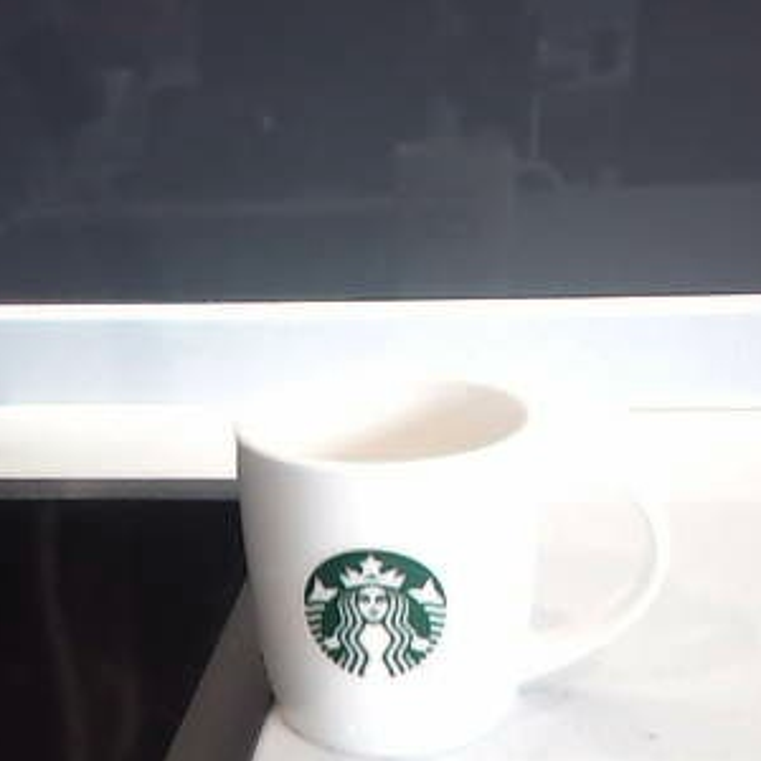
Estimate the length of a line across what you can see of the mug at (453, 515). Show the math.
Real span ≈ 10.8 cm
Edges: (438, 384), (479, 734)
Apparent span = sqrt((479 - 438)^2 + (734 - 384)^2) = 352 px
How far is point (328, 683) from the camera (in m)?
0.32
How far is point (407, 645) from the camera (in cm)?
30.9
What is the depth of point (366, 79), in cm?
58.3
